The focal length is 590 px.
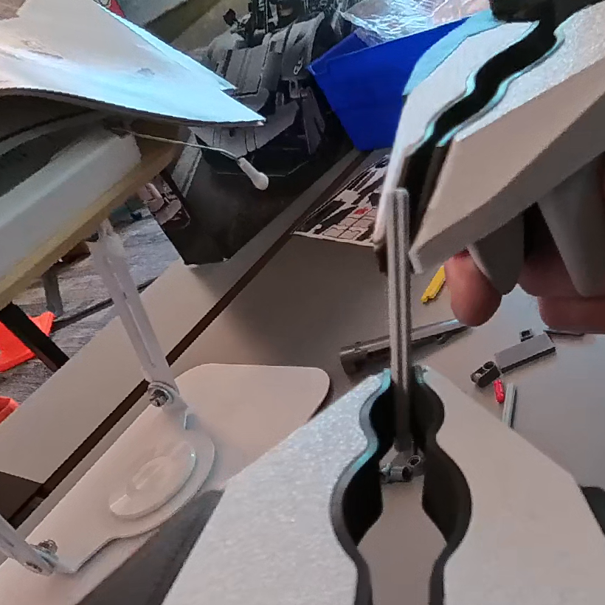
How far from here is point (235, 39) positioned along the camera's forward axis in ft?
2.232

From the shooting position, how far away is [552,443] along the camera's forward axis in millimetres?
260

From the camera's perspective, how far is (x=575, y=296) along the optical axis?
20.3cm

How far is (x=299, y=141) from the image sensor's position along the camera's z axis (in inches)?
29.09

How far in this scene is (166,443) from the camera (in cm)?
41.3

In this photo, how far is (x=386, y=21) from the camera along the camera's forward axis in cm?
70.0

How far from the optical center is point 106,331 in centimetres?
68.2
